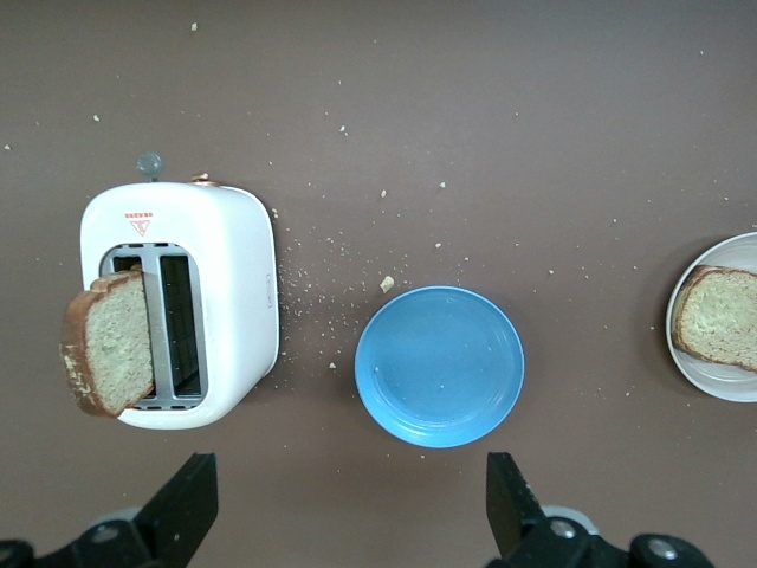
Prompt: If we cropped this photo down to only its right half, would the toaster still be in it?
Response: no

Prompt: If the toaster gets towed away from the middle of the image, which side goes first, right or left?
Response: left

